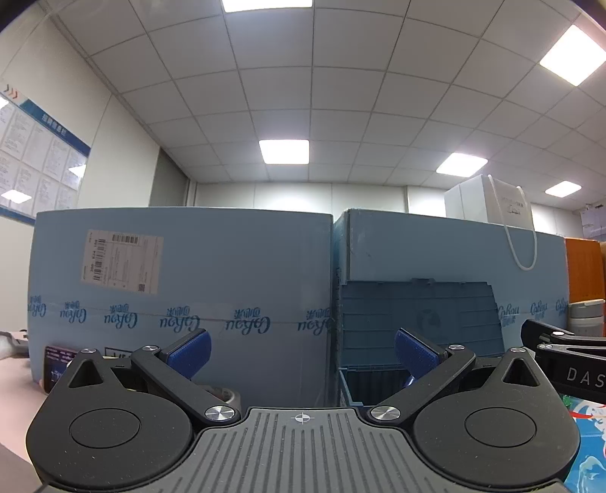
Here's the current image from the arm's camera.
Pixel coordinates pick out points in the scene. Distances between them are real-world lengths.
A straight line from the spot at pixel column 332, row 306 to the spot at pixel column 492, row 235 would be 26.6 centimeters long.
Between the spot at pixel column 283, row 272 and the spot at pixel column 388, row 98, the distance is 255.2 centimeters.
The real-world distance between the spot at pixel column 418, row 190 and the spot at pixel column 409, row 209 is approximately 38.3 centimeters.
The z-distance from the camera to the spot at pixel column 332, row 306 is 34.6 centimeters.
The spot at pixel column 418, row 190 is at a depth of 417.4 centimeters.
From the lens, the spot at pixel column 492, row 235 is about 35.5 centimeters away.
